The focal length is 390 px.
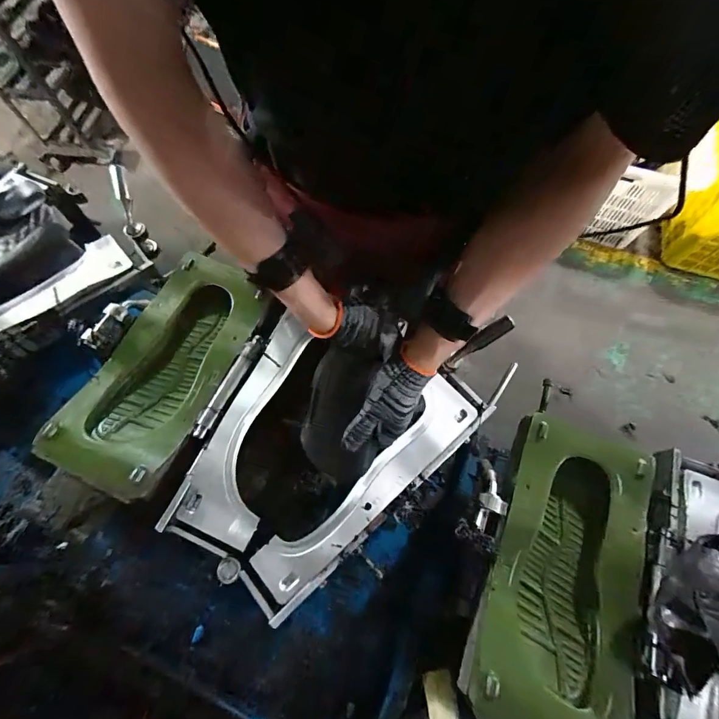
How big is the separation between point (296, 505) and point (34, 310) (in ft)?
1.641

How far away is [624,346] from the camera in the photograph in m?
1.638

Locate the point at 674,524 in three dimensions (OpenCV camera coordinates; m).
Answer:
(0.416, 0.219, 0.522)

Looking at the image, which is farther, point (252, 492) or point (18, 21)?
point (18, 21)

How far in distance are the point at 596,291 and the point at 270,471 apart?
1.738 meters

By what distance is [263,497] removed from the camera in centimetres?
65.2

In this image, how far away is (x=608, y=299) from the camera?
1751mm

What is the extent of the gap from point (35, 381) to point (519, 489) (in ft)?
2.570

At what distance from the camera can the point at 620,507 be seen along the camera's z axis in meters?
0.539

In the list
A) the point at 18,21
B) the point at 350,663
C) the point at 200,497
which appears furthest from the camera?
the point at 18,21

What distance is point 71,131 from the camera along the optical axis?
1.787 m

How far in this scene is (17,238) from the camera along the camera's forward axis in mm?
628

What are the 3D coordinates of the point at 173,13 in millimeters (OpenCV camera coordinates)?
(-149, -278, 309)

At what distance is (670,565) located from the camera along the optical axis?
1.598 ft

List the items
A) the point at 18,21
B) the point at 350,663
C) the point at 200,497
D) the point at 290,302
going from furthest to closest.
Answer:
the point at 18,21
the point at 350,663
the point at 200,497
the point at 290,302

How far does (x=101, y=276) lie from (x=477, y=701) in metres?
0.767

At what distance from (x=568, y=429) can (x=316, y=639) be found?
0.515 meters

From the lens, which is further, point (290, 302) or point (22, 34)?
point (22, 34)

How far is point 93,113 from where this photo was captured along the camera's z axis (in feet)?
6.040

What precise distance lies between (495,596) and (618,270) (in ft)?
5.778

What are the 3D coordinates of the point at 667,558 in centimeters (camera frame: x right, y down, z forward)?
(38.4, 24.9, 49.3)

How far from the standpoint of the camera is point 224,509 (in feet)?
1.646

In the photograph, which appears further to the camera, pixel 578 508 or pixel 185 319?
pixel 185 319
